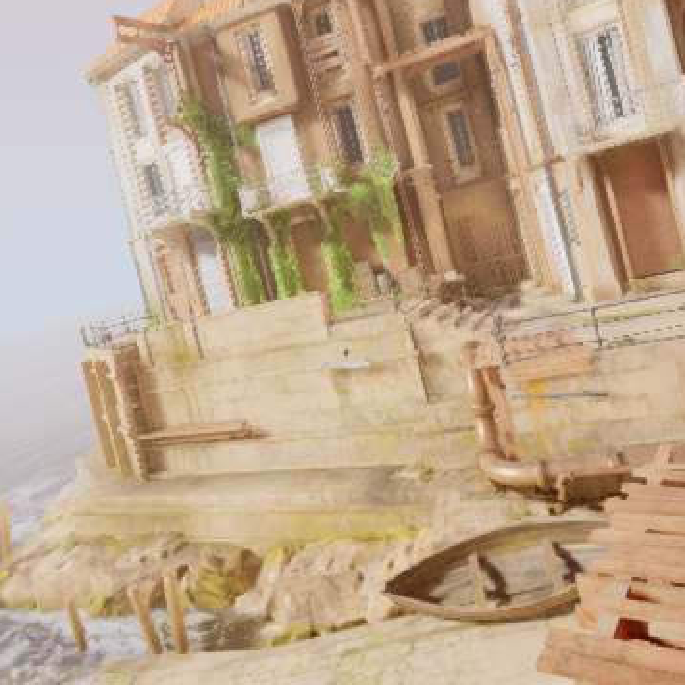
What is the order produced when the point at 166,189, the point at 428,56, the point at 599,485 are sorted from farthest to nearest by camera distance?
the point at 166,189 → the point at 428,56 → the point at 599,485

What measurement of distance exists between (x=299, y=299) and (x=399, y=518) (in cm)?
719

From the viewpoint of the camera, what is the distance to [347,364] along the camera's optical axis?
64.2 feet

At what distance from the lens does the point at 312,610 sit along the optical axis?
17461 millimetres

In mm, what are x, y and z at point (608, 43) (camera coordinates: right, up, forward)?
(7614, 8759, 18140)

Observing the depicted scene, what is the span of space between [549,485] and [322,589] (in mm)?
6625

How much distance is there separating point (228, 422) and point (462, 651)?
11.5 metres

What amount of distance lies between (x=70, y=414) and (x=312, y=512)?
5495cm

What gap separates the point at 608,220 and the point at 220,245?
47.7 feet

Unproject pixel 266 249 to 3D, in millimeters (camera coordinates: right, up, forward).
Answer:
(-3336, 4052, 25752)

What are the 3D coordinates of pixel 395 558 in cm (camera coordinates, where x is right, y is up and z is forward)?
(119, -536, 1670)

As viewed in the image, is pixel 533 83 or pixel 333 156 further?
pixel 333 156

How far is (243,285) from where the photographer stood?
25.6 meters

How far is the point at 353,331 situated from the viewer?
1980 centimetres

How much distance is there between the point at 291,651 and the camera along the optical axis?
15416mm

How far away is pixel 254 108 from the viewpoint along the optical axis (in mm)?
24094

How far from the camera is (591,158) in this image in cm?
1911

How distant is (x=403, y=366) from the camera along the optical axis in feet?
63.4

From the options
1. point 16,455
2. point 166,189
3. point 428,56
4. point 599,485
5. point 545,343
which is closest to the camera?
point 599,485

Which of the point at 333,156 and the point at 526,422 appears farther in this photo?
the point at 333,156

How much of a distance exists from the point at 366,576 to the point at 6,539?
60.1ft

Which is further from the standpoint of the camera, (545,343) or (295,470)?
(295,470)

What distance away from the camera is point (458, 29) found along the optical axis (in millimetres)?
23894
